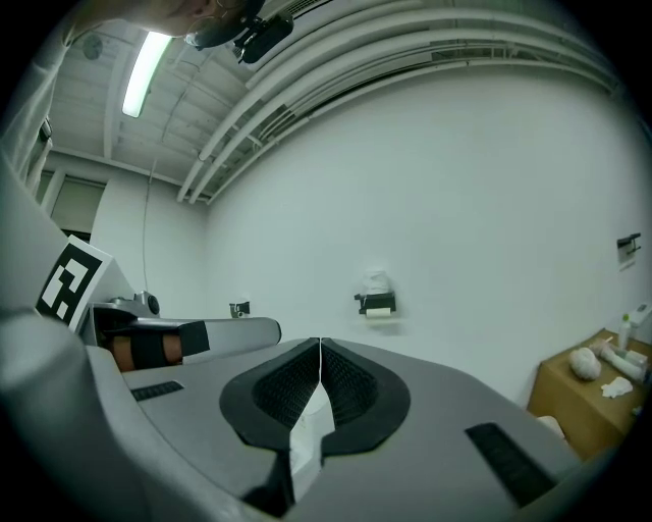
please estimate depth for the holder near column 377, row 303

60.5cm

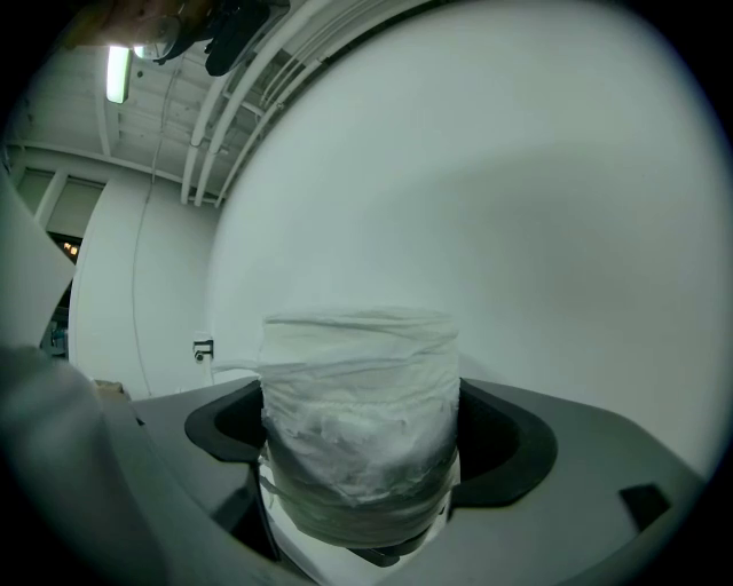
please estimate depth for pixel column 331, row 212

22.4cm

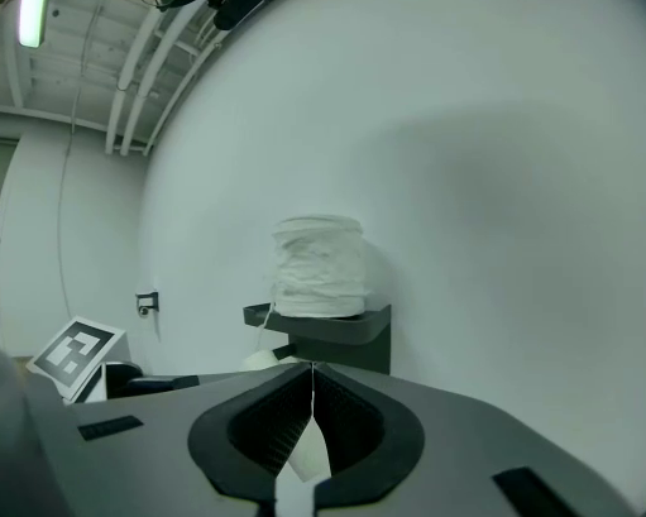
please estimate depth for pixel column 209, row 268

44.7cm

